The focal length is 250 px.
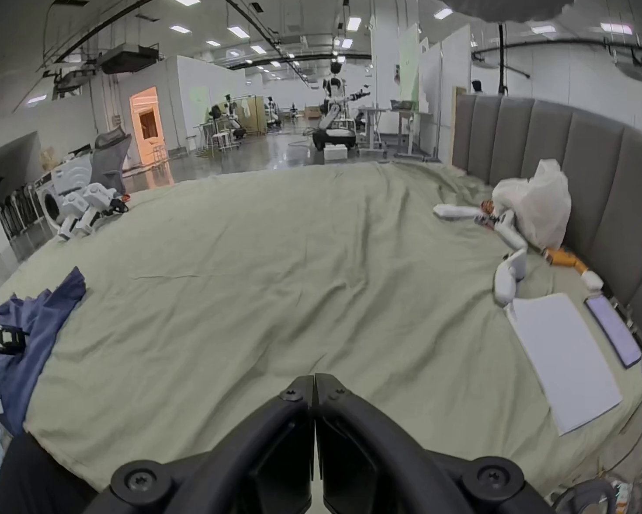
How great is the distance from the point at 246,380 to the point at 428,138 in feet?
13.203

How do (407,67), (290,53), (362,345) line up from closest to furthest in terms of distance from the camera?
(362,345), (407,67), (290,53)

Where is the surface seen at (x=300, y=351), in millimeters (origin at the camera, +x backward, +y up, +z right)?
(-288, -114, -26)

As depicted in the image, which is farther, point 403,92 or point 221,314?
point 403,92

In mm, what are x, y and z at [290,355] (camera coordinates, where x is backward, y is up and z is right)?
(-284, -119, -37)

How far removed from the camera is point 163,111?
5.223 meters

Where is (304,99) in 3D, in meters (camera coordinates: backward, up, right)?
(-6.021, 4.344, -0.439)

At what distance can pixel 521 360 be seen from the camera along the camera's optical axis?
234mm

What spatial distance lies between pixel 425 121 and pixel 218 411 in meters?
4.239

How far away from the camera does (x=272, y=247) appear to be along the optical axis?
1.624ft

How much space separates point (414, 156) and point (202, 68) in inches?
249.77

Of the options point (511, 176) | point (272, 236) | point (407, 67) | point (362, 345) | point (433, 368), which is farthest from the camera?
point (407, 67)

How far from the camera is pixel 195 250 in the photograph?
506 millimetres

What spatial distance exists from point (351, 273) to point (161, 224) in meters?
0.600

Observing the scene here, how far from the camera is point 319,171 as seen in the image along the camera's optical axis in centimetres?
96.9

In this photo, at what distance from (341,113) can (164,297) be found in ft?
13.977

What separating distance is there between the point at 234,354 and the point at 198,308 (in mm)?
116

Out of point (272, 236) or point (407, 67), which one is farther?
point (407, 67)

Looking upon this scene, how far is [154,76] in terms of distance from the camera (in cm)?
467.3

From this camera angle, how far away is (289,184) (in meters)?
0.848

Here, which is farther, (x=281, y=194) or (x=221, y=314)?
(x=281, y=194)

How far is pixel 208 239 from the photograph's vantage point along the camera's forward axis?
21.44 inches

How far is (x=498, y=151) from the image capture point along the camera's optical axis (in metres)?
0.643
